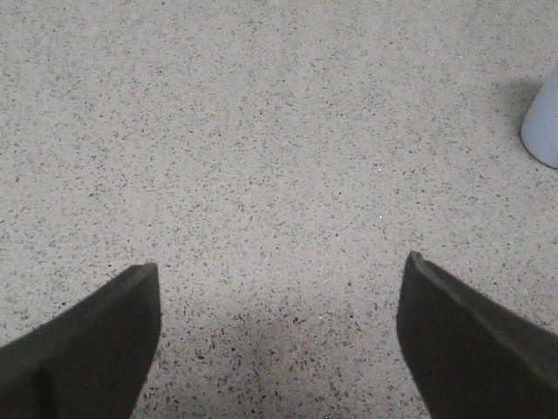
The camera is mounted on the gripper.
**Question:** nearer the camera? the spot at pixel 397,179 or the spot at pixel 471,360
**Answer:** the spot at pixel 471,360

**Question:** What is the direct line distance between the spot at pixel 543,270 and the spot at pixel 429,378? A rough figure will do. Don't use digits.
**Answer:** two hundred thirty-five millimetres

**Question:** Find the distance between the spot at pixel 429,378 and the camera. A rough figure will do. Don't use digits.
**Answer:** ninety-seven millimetres

**Question:** The spot at pixel 177,213 further away than the spot at pixel 498,116?
**Answer:** no

